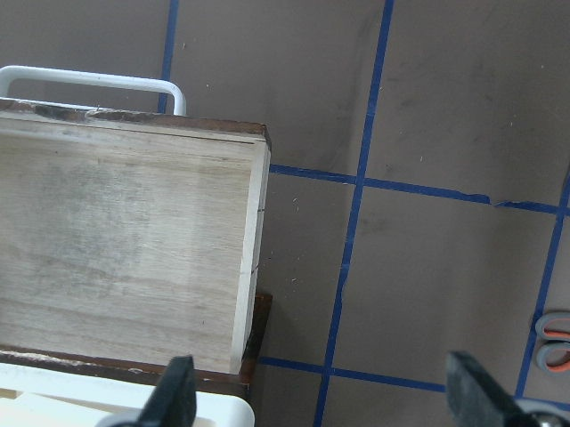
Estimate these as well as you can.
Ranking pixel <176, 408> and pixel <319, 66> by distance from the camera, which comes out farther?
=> Pixel <319, 66>
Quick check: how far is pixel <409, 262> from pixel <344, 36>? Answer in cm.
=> 27.4 cm
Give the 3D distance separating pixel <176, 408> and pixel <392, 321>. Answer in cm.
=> 42.2 cm
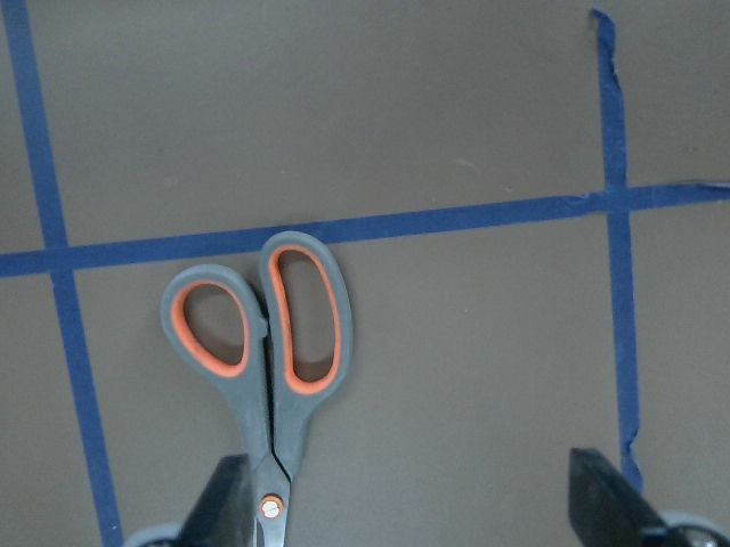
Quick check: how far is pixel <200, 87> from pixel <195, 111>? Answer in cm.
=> 1.0 cm
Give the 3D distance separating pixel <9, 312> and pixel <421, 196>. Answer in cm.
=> 18.4 cm
